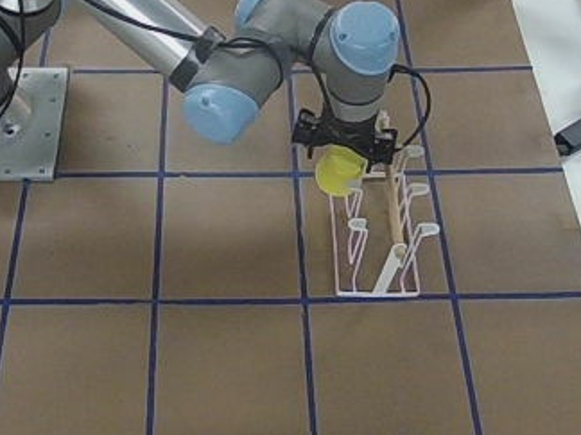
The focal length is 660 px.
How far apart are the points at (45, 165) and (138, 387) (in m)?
0.44
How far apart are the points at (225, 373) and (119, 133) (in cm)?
48.9
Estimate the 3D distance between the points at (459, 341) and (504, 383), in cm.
8.7
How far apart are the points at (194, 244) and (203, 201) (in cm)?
8.3
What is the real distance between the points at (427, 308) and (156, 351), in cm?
43.3
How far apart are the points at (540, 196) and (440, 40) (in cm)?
38.6
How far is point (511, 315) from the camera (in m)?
1.04
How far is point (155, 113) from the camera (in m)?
1.25
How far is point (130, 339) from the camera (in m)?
1.03
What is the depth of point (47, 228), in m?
1.13
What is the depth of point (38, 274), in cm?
108.7
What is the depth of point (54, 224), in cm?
113.3
